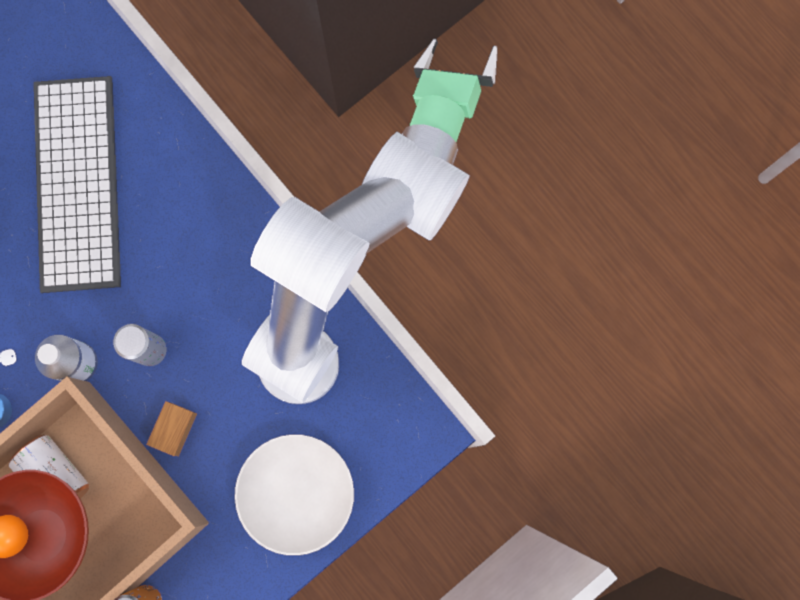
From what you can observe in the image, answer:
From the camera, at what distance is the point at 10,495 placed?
166.2 cm

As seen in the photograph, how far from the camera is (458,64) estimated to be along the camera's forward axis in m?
2.819

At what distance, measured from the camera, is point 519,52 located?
9.264ft

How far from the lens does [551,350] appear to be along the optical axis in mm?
2711

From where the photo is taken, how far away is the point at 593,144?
2787mm

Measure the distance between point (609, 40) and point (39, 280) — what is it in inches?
65.58

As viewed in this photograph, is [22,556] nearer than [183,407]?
Yes

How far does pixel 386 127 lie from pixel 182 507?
1.402 meters

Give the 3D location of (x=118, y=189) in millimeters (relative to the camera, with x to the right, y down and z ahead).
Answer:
(-468, -184, 1817)

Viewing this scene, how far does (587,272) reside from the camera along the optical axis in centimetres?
273.9

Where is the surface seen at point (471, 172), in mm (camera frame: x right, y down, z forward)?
(182, -324, 2778)

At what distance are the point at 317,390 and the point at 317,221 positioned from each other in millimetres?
506

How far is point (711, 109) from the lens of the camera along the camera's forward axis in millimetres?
2800

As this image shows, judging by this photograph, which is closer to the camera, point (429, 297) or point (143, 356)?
point (143, 356)

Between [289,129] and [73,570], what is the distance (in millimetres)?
1478

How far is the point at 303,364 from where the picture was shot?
1.566 m

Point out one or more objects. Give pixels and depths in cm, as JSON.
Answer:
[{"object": "bottle", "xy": [65, 358], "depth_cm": 165.3}, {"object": "bowl", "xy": [47, 534], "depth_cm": 165.9}]
